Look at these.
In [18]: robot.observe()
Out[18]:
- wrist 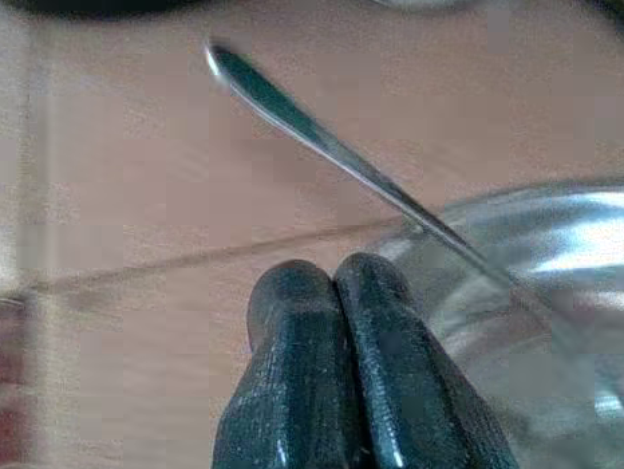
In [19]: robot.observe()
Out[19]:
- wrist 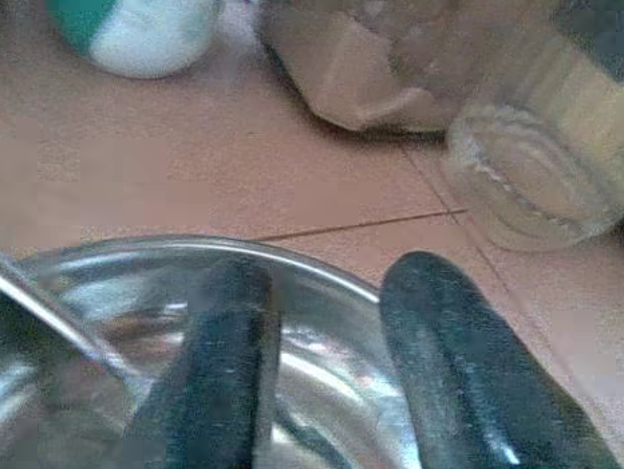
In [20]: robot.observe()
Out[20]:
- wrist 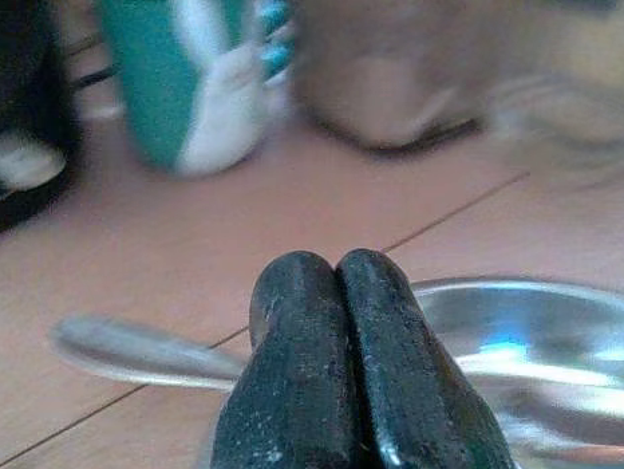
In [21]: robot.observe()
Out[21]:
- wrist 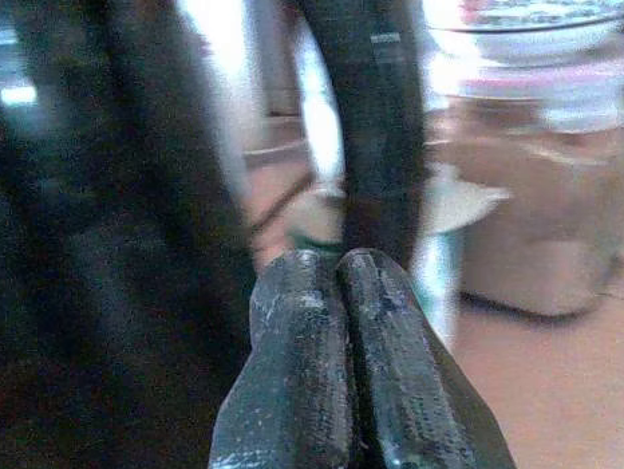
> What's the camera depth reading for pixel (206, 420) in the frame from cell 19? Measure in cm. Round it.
The camera is 6 cm from pixel (206, 420) in the frame from cell 19.
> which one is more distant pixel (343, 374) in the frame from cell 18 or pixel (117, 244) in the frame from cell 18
Pixel (117, 244) in the frame from cell 18 is farther.
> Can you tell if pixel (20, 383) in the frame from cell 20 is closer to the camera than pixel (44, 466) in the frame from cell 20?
No.
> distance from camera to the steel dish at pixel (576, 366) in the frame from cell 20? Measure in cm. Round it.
Roughly 18 cm from the viewpoint.
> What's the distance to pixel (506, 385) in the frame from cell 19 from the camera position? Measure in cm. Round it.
It's roughly 6 cm from the lens.
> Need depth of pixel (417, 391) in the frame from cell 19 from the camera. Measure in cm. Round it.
The depth is 7 cm.
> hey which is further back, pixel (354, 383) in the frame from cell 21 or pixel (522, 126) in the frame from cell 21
Pixel (522, 126) in the frame from cell 21 lies farther out.
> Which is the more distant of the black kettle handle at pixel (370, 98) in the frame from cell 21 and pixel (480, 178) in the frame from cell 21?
Pixel (480, 178) in the frame from cell 21 is more distant.
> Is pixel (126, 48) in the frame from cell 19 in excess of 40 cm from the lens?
No.
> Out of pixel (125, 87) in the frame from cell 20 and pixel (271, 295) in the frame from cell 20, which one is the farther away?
Pixel (125, 87) in the frame from cell 20, it's more distant.
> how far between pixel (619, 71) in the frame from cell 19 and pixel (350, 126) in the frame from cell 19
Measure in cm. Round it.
Estimated: 11 cm.
